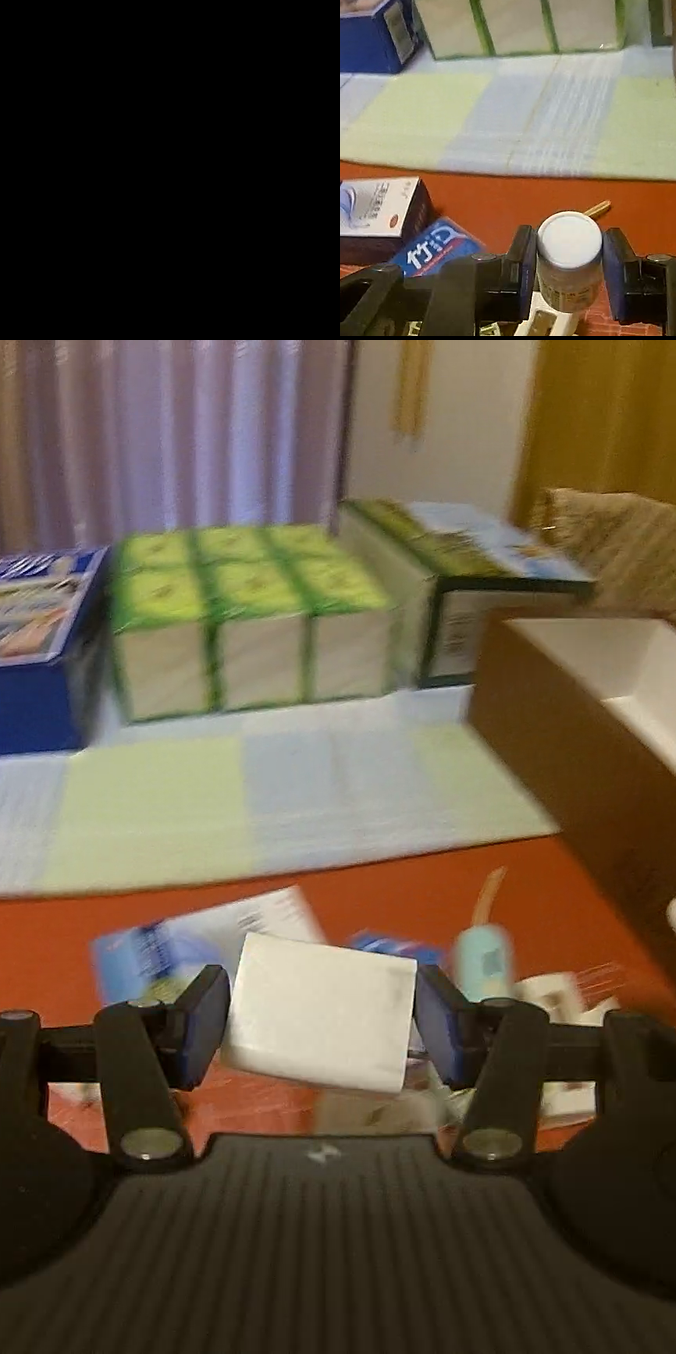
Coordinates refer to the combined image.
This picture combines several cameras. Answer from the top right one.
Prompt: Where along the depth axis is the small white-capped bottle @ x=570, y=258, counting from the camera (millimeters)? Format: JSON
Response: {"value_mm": 127}

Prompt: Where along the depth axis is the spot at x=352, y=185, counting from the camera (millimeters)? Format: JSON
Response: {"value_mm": 379}

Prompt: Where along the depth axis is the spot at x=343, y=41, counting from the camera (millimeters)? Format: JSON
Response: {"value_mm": 557}

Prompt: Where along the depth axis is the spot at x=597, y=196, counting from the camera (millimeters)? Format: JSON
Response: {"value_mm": 361}

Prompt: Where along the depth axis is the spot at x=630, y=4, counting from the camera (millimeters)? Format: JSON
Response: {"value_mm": 468}

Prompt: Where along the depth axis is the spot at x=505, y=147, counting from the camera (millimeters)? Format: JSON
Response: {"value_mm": 415}

